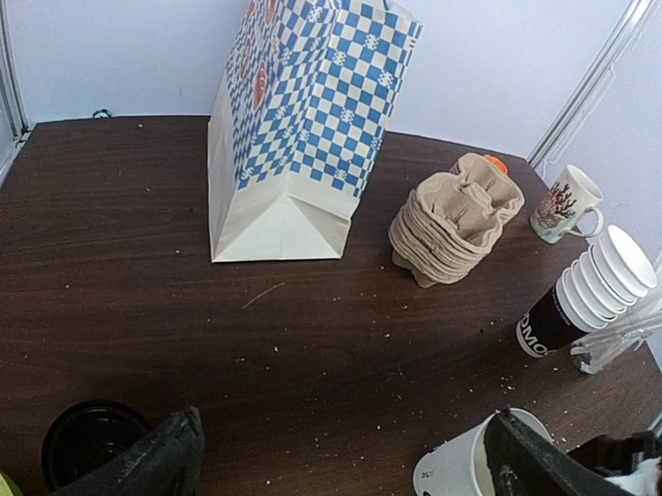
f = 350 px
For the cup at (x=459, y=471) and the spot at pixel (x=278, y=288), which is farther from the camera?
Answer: The spot at pixel (x=278, y=288)
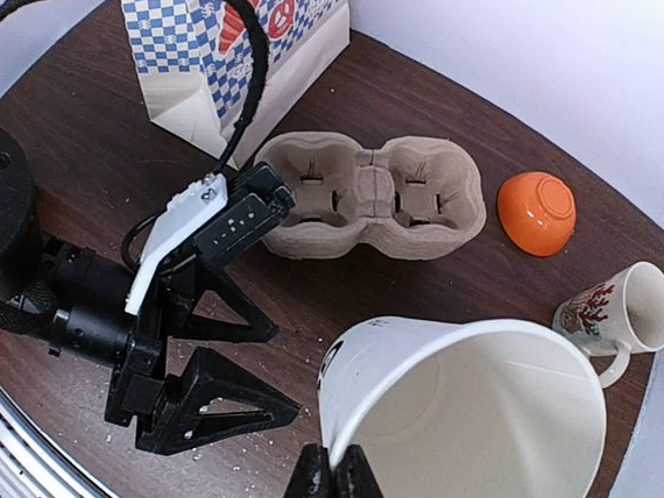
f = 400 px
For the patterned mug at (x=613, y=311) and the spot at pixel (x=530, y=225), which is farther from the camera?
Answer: The spot at pixel (x=530, y=225)
